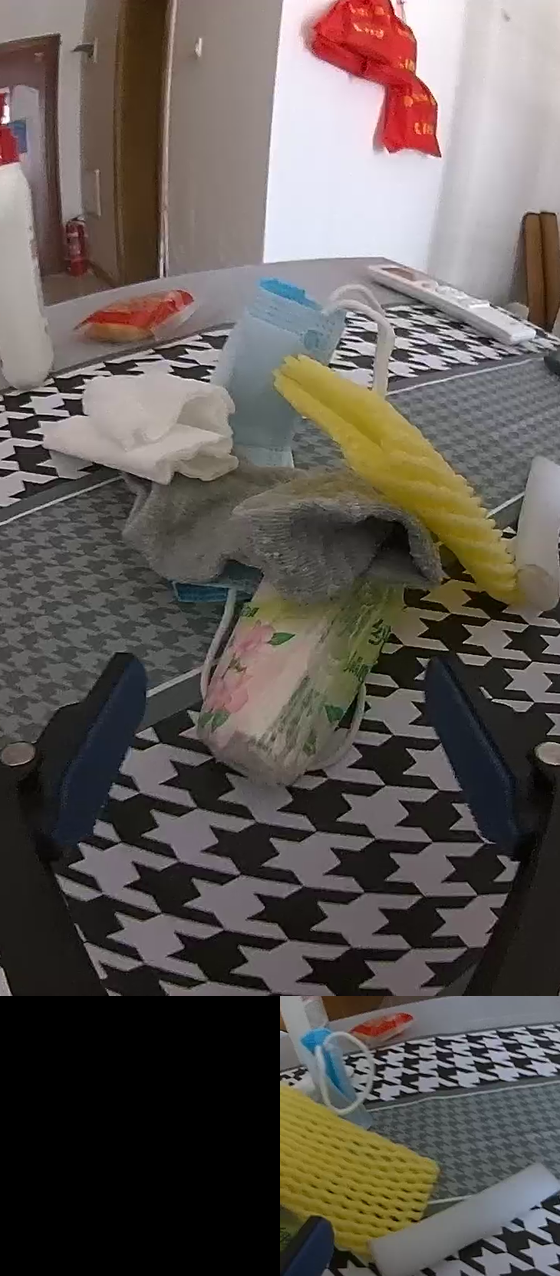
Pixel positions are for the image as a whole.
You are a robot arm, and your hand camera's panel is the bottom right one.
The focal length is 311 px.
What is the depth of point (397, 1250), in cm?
13.5
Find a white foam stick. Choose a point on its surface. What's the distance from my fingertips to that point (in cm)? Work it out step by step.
Where the fingertips would meet: pixel (463, 1215), depth ~ 12.9 cm
White foam stick: pixel (465, 1220), depth ~ 15.2 cm
Forward = object depth - fingertip depth = 15.2 - 12.9 = 2.3 cm
Right of the fingertips ~ 0.2 cm
Down from the fingertips ~ 0.9 cm
Distance = sqrt(forward**2 + right**2 + down**2) = sqrt(2.3**2 + 0.2**2 + 0.9**2) = 2.5 cm
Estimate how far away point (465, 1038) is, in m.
0.342
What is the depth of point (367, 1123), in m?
0.236
